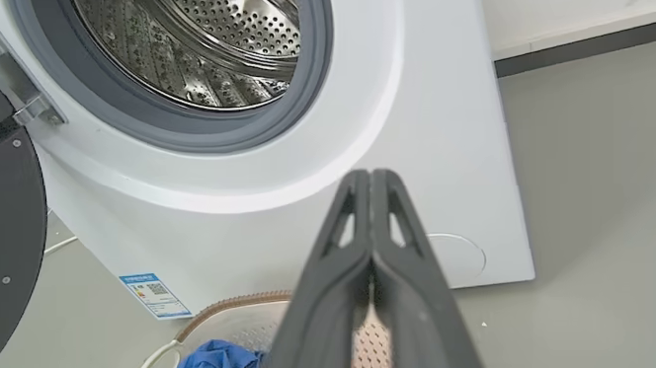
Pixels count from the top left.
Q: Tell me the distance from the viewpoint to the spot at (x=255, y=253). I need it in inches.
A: 26.8 inches
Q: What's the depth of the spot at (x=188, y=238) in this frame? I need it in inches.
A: 27.1 inches
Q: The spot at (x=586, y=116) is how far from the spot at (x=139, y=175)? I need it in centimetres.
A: 76.8 centimetres
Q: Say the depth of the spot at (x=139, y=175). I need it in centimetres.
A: 64.7 centimetres
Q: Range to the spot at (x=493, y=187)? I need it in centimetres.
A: 53.9 centimetres
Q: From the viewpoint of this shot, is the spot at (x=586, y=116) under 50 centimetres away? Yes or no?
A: no
